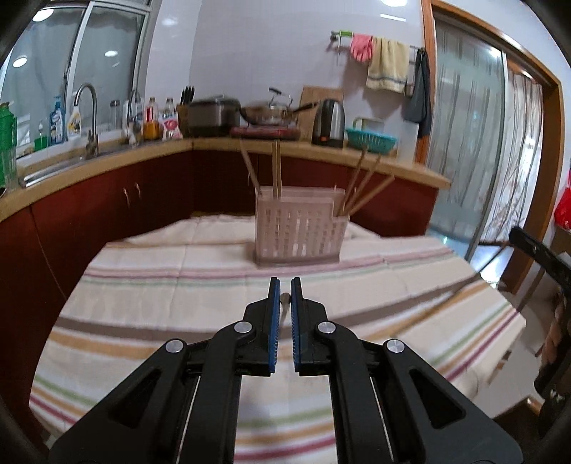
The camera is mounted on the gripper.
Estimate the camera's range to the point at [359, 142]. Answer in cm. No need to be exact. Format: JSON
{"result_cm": 100}
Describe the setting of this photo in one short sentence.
It is a kitchen with a counter and windows.
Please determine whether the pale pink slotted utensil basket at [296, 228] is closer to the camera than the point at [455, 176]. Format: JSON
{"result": true}
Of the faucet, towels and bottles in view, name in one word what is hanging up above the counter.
Towels
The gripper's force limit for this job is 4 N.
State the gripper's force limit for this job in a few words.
4 N
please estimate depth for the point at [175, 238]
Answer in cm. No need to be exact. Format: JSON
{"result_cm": 52}
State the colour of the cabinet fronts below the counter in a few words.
Dark reddish brown
